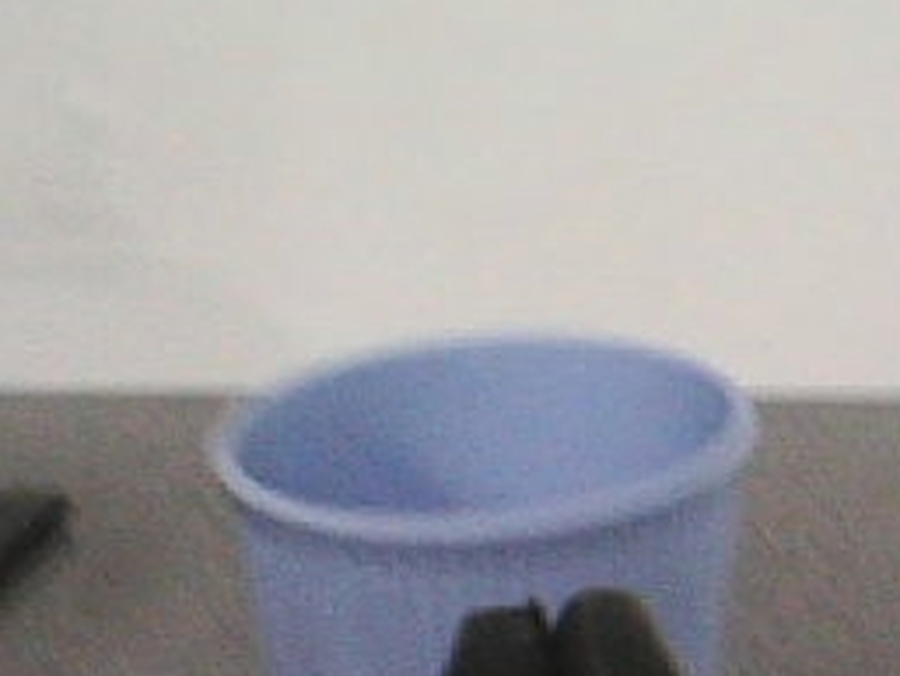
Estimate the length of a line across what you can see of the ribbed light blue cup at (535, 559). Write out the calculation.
Real span ≈ 7.2 cm
Edge pixels: (259, 629), (738, 509)
Span in pixels = sqrt((738 - 259)^2 + (629 - 509)^2) = 494 px
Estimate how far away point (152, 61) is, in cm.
56.5
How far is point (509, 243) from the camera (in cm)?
56.4
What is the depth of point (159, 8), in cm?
56.0
